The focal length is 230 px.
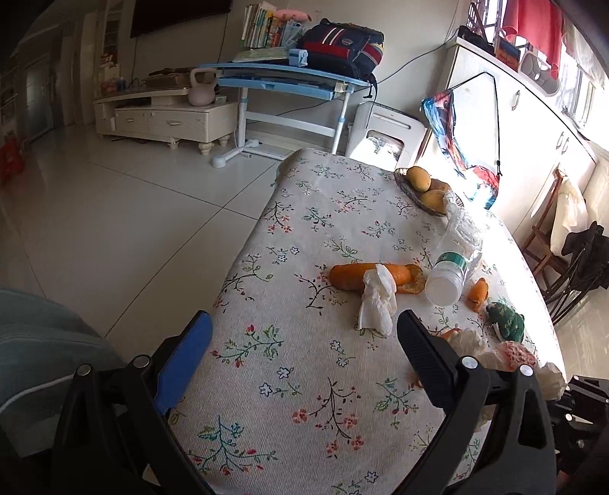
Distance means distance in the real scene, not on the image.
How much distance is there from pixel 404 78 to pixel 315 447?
148.1 centimetres

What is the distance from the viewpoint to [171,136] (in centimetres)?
124.6

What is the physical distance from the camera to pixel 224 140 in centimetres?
139.2

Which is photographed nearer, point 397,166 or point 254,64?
point 254,64

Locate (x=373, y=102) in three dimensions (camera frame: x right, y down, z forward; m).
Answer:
(0.338, -0.698, 0.943)

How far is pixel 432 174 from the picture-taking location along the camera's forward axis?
41.56 inches

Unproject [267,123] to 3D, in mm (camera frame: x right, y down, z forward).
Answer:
(-234, -811, 1372)

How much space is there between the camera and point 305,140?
4.479 ft

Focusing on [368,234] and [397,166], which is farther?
[397,166]

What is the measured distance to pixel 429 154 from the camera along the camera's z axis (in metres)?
0.997

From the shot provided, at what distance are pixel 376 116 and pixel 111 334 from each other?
4.524 ft

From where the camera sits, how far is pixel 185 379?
0.073m

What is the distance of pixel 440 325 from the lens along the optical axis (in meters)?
0.199

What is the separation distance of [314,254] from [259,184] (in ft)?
3.249

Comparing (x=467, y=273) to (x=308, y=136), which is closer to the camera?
(x=467, y=273)

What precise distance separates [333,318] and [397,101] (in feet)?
4.445

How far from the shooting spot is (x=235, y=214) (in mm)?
947
